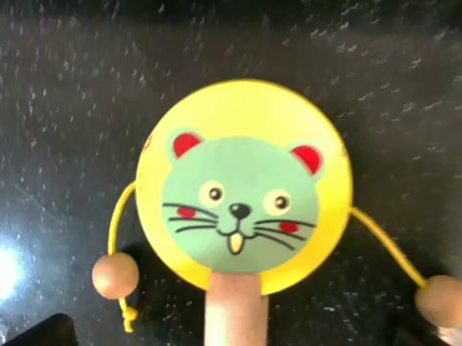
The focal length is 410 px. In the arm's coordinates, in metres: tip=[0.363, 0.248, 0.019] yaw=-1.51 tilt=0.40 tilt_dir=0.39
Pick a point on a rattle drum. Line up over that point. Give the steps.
Rattle drum: at (244, 209)
Going straight down, the gripper lands at: (240, 325)
Error right in the picture ~ 0.001 m
Error up in the picture ~ 0.029 m
Picture right, in the arm's axes = (cos(yaw), sin(yaw)) = (cos(-1.51), sin(-1.51)) = (0.061, -0.998)
Picture up, in the arm's axes = (-sin(yaw), cos(yaw)) = (0.998, 0.061)
Move = error right * picture right + error up * picture up = 0.001 * (0.061, -0.998) + 0.029 * (0.998, 0.061) = (0.029, 0.001) m
Goal = tip + move = (0.363, 0.248) + (0.029, 0.001) = (0.392, 0.249) m
Length of the move = sqrt(0.029**2 + 0.001**2) = 0.029 m
Lined up before moving (within 0.02 m)? 0.029 >= 0.02, so no
